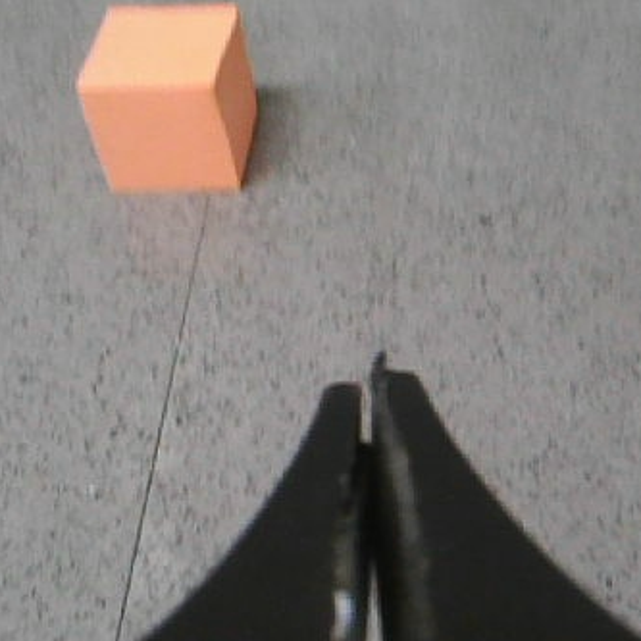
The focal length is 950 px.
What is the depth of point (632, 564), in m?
0.297
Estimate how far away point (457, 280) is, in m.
0.384
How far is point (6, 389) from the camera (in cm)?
35.9
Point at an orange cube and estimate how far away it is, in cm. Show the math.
Pixel: (168, 97)
Edges: (164, 6), (170, 191)
Apparent span = √((170 − 164)² + (191 − 6)²) = 185 px
Actual span ≈ 8.4 cm
Depth = focal length × actual span ÷ apparent span = 950 × 8.4 ÷ 185 = 43.1 cm
